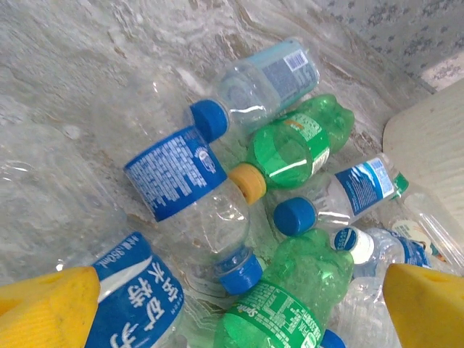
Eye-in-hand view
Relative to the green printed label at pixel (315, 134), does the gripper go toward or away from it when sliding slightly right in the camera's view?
Toward.
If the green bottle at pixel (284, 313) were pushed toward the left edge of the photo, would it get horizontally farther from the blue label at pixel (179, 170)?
No.
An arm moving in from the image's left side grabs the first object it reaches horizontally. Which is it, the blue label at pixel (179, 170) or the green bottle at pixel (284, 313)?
The blue label.
